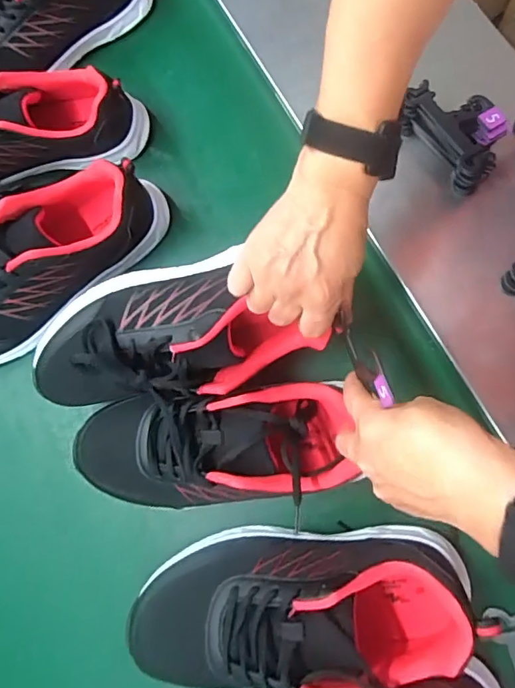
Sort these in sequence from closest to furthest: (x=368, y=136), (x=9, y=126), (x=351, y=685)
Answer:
(x=368, y=136) → (x=351, y=685) → (x=9, y=126)

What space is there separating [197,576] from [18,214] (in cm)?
33.1

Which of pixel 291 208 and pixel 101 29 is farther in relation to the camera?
pixel 101 29

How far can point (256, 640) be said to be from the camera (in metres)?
0.383

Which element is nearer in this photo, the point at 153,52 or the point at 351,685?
the point at 351,685

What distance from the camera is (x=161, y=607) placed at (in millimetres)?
417

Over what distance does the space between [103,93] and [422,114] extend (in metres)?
0.296

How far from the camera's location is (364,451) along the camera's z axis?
308mm

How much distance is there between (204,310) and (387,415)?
0.151m

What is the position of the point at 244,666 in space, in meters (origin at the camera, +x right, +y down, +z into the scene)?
(-0.004, 0.210, 0.382)

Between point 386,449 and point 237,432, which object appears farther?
point 237,432

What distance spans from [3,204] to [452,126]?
0.398m

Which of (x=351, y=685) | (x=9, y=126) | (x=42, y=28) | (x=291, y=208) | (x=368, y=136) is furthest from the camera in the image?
(x=42, y=28)

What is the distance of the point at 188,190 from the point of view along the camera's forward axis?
50.0cm

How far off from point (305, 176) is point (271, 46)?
26.9cm

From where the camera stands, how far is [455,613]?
350 mm

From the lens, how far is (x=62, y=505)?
0.503 m

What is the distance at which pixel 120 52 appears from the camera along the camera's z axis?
1.704ft

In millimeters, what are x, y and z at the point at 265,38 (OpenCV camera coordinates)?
(8, -335, 474)

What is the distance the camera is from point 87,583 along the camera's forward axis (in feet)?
1.673

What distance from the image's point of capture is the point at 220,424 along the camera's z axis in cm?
39.4

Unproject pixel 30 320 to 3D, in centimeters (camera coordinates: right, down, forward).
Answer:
(-20.0, -3.0, 46.6)

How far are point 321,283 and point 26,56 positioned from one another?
43.0cm
